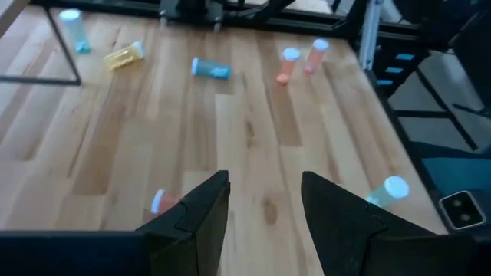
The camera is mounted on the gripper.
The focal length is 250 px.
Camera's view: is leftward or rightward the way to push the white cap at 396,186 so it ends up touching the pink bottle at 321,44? Leftward
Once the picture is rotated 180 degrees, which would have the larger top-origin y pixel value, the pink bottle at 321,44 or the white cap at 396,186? The pink bottle
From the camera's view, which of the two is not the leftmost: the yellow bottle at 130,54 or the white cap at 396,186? The white cap
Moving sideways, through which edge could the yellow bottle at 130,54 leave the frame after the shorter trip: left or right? Left
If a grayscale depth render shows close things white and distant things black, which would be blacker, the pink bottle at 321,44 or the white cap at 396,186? The pink bottle
